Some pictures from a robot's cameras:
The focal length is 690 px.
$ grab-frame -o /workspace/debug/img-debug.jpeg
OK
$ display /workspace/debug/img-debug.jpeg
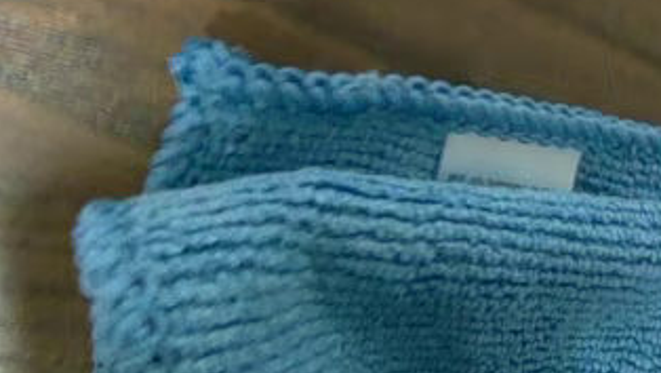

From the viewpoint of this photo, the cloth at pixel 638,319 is 0.085m away.
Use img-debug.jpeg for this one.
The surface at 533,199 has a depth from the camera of 0.082m.
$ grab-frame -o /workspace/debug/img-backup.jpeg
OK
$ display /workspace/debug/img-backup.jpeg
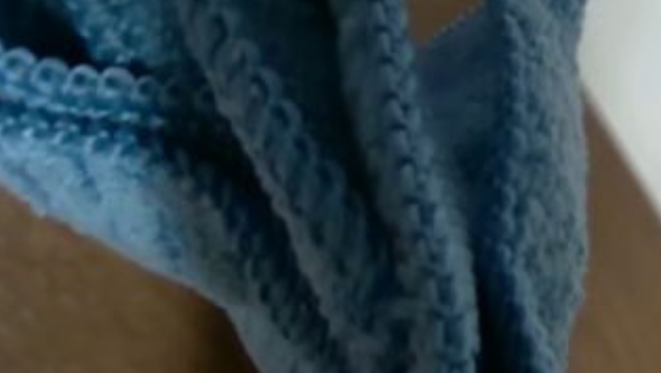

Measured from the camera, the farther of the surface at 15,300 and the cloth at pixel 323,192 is the surface at 15,300.
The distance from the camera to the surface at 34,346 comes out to 0.178m.
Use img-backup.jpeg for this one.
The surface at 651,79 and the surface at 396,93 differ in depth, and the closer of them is the surface at 396,93.
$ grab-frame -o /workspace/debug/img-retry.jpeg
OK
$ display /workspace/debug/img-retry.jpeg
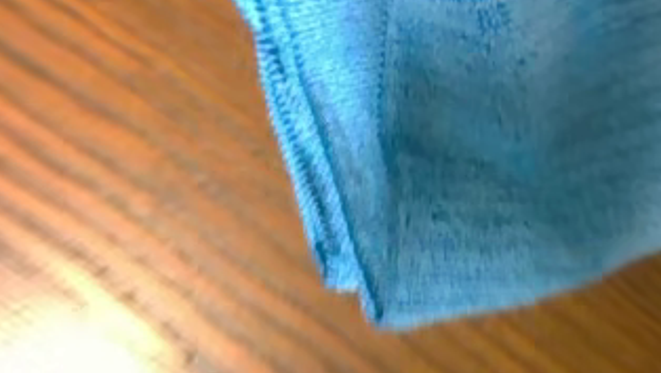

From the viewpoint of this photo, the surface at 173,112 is 0.233m away.
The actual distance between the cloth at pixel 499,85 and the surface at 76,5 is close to 0.133m.
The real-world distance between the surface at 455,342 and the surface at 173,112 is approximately 0.121m.
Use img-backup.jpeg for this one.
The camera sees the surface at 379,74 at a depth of 0.083m.
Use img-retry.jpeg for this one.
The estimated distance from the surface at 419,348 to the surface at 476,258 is 0.060m.
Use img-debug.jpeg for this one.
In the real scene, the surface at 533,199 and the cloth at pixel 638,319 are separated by 0.023m, point to point.
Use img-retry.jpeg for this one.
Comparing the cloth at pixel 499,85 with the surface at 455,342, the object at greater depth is the surface at 455,342.
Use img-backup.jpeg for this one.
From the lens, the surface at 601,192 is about 0.269m away.
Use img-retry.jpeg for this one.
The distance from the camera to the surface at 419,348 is 0.237m.
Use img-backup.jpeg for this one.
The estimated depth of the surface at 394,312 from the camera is 0.079m.
